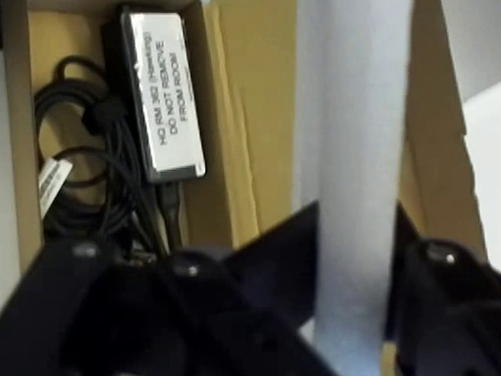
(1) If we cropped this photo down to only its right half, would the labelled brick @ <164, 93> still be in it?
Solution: no
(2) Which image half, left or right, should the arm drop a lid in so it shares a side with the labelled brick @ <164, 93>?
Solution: left
